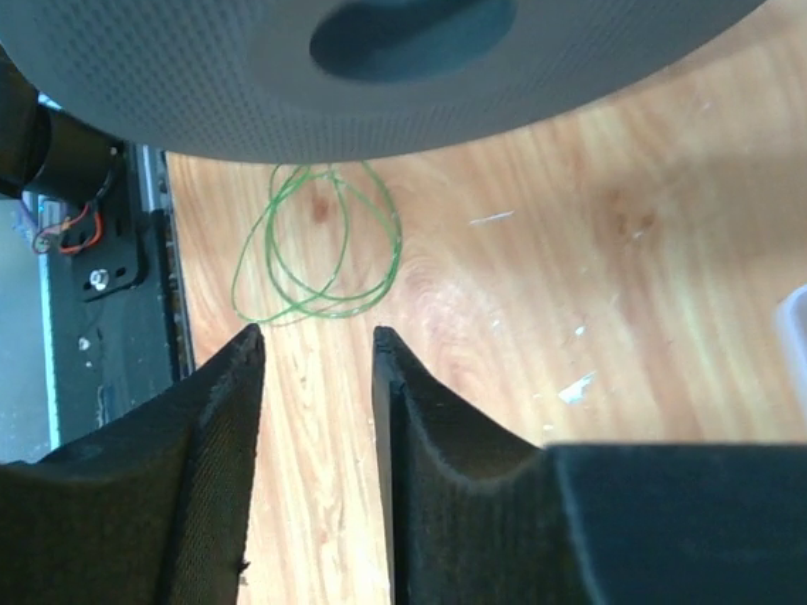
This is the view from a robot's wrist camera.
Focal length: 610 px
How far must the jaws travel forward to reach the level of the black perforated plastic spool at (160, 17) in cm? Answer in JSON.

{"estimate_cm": 4.5}

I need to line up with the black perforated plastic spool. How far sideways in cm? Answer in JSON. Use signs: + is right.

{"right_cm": -3.4}

